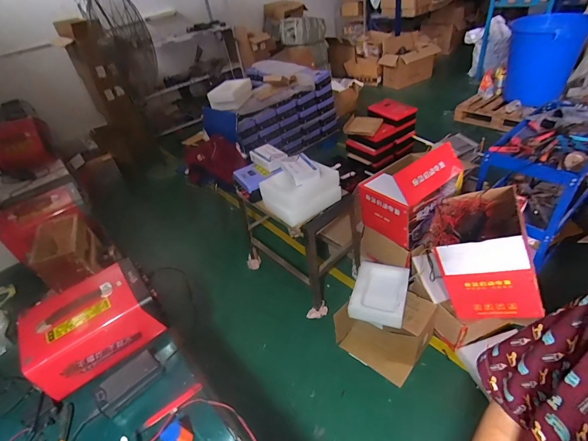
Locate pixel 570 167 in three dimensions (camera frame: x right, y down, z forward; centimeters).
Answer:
(109.4, -21.1, 129.0)

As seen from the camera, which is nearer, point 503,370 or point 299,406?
point 503,370

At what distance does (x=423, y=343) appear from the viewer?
149.6cm

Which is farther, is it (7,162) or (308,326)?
(7,162)

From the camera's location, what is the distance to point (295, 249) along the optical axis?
2.203m

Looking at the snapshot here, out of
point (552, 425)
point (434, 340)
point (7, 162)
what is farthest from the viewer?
point (7, 162)

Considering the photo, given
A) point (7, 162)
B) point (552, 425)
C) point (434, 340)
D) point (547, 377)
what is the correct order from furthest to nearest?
point (7, 162)
point (434, 340)
point (547, 377)
point (552, 425)

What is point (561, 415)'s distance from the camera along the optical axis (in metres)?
0.231

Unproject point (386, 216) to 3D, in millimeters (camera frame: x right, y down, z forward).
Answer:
(431, -21, 1516)

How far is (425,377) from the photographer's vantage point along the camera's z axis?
140.9 cm

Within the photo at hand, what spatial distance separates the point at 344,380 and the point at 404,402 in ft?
0.831

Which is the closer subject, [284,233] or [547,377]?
[547,377]

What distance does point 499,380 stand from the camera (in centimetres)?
34.4

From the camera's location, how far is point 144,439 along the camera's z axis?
71.0 centimetres

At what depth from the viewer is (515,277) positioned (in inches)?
46.11

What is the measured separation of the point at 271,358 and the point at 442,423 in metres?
0.737

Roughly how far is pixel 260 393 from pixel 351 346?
481mm

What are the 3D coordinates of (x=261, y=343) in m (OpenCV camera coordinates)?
(-0.149, 0.570, 1.513)

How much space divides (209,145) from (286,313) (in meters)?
1.266

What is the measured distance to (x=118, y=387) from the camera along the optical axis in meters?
0.785

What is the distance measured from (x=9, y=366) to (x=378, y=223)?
1451mm

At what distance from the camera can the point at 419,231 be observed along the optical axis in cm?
144.7

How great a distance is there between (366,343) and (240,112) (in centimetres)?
178.4
